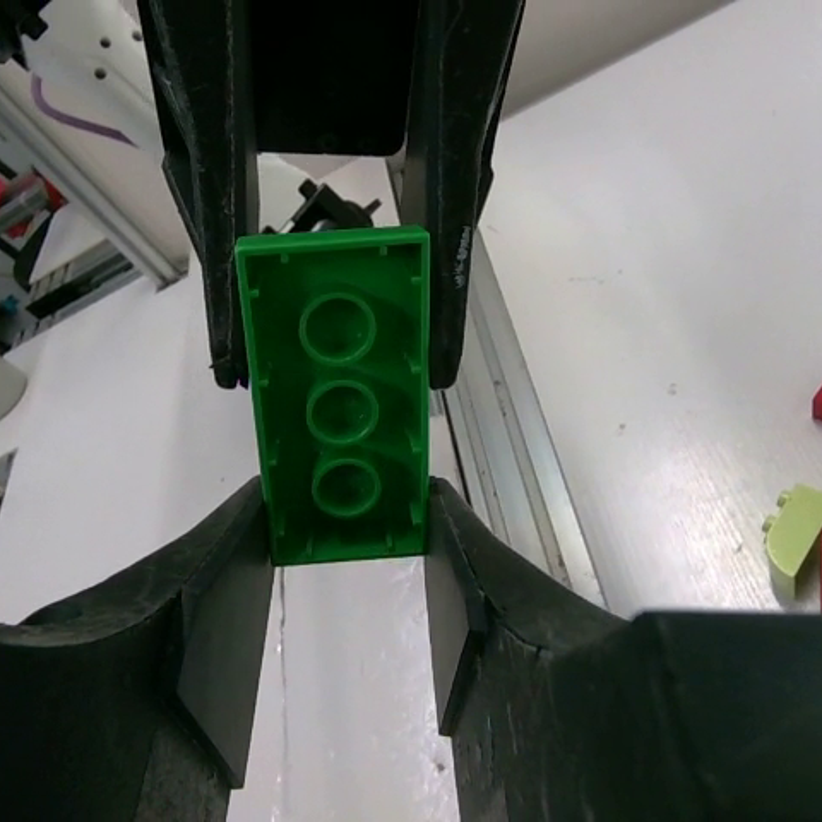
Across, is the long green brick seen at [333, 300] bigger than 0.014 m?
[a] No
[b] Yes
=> b
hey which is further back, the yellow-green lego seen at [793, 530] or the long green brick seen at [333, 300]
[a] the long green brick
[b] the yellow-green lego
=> b
